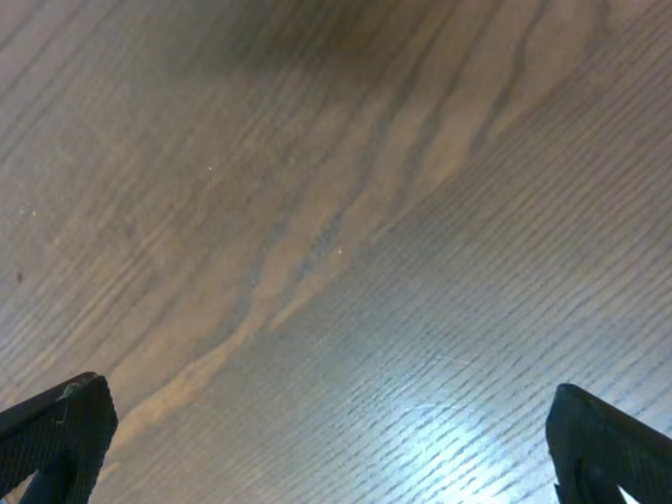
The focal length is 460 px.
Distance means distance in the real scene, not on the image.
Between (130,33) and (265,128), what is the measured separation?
99 millimetres

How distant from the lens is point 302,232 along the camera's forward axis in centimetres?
24.5

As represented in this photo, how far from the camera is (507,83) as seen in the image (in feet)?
0.71

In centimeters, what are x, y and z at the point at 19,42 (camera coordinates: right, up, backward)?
(-19.3, 12.7, -26.9)

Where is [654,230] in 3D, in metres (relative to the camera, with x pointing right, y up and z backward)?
(0.144, 0.010, -0.210)

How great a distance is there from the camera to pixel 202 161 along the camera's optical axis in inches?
9.94

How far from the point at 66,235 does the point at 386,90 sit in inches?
8.27

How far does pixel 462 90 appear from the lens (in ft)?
0.72

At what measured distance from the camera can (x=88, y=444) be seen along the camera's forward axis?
0.289ft

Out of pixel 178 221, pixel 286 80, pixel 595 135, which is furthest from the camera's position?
pixel 178 221

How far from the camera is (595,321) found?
8.64 inches

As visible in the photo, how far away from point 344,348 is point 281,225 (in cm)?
7.4

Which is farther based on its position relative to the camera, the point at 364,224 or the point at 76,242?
the point at 76,242

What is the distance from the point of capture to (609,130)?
8.22 inches

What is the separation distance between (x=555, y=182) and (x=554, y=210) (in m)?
0.01

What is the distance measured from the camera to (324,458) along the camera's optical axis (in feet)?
0.84

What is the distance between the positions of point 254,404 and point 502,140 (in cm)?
19.4

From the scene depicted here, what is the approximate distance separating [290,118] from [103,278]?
0.15 m

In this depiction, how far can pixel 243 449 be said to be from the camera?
0.876 ft

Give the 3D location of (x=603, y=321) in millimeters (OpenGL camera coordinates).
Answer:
(127, -33, -218)

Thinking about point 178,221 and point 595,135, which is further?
point 178,221

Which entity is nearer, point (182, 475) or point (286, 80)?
point (286, 80)

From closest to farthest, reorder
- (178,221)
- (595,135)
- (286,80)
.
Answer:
(595,135) → (286,80) → (178,221)
